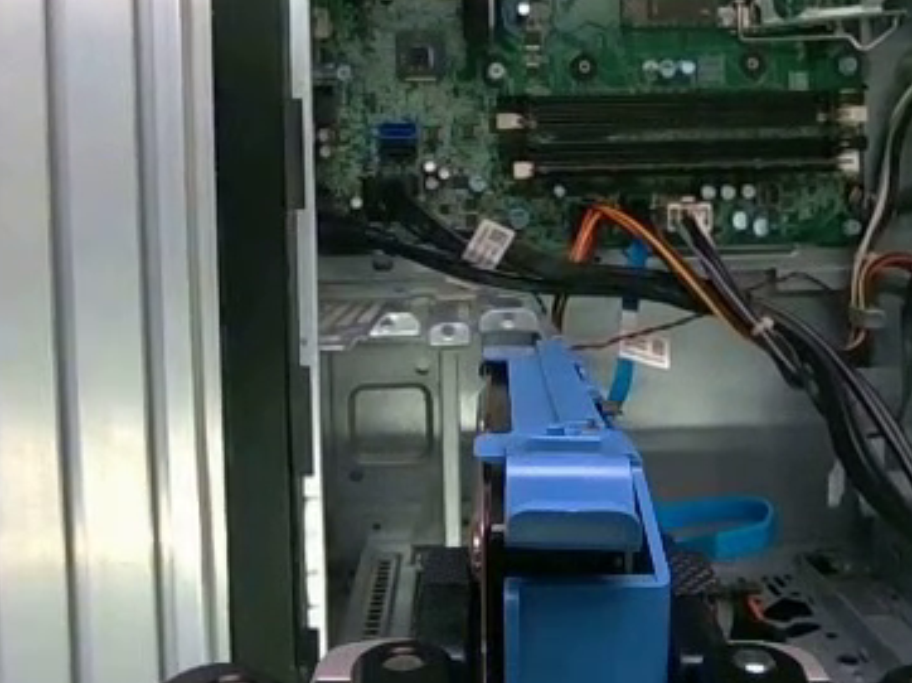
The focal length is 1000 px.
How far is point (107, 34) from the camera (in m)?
0.452
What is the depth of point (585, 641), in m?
0.120
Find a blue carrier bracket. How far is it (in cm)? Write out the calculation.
Pixel: (583, 633)
Edge pixels: (505, 575), (663, 561)
Span in pixels = sqrt((663 - 505)**2 + (575 - 561)**2) = 159 px
True span ~ 2.0 cm
Depth = focal length * true span / span in pixels = 1000 * 2.0 / 159 = 12.6 cm
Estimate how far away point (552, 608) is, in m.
0.121
